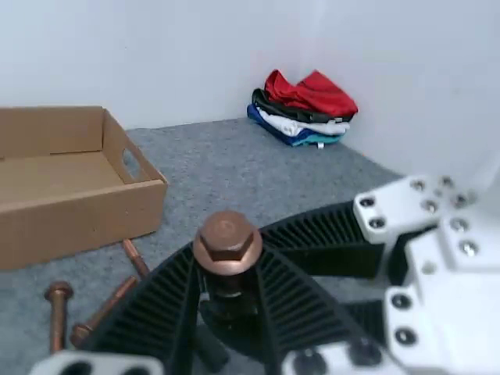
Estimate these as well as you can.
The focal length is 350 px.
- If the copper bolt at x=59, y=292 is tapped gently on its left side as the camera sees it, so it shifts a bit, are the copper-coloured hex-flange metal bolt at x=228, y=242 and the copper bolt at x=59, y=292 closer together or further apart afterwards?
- Closer together.
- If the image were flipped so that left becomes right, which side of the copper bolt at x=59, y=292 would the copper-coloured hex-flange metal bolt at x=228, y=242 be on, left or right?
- Left.
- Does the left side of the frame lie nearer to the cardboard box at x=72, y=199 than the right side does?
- Yes.
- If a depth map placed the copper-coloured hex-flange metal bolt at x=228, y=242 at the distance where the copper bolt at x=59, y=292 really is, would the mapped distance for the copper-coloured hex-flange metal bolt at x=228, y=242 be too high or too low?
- Too high.
